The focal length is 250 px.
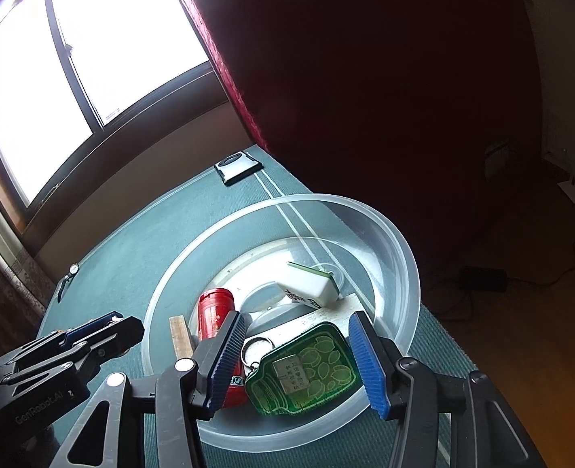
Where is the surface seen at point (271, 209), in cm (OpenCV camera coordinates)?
(-1.8, -2.6, 26.8)

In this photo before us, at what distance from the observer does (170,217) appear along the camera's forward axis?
0.43 meters

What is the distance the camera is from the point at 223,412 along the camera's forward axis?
5.50 inches

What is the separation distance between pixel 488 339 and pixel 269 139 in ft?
2.93

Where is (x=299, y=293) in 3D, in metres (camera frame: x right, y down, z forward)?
(0.008, 0.041, 0.169)

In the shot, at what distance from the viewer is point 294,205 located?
0.26 m

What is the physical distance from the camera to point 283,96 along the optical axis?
18.21 inches

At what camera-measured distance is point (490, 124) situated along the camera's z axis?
2.120ft

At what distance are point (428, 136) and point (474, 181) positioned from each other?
34.5 centimetres

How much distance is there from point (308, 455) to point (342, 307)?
0.331 feet

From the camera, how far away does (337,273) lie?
202 mm

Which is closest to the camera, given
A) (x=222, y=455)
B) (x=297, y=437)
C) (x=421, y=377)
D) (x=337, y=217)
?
(x=421, y=377)

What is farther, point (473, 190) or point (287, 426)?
point (473, 190)

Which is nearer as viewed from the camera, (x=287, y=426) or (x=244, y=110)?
(x=287, y=426)

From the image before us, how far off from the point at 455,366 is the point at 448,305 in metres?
0.81

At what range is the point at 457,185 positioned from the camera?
0.71m

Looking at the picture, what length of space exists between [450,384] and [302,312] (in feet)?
0.43

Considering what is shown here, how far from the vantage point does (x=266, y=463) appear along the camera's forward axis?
0.10m

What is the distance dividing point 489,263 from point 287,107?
0.94 meters

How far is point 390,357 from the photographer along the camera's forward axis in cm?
7.8

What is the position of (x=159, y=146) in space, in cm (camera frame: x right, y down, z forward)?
(-38.9, -27.0, 65.3)

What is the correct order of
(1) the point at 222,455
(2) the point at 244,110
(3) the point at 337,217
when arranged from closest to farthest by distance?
(1) the point at 222,455
(3) the point at 337,217
(2) the point at 244,110
